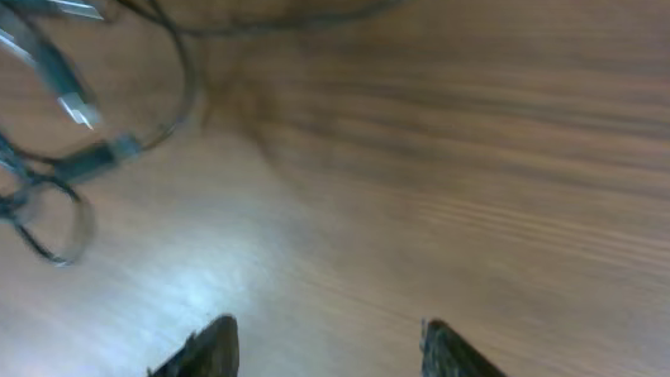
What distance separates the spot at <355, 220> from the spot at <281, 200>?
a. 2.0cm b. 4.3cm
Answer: b. 4.3cm
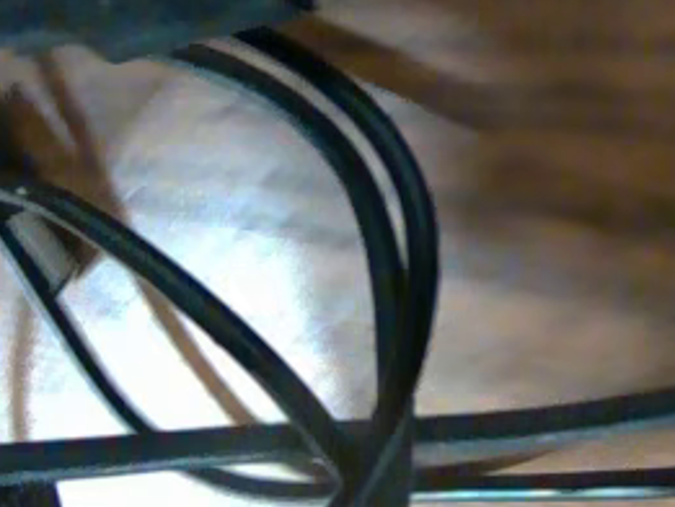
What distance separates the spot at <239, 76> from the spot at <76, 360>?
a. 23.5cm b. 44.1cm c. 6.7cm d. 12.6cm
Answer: c. 6.7cm
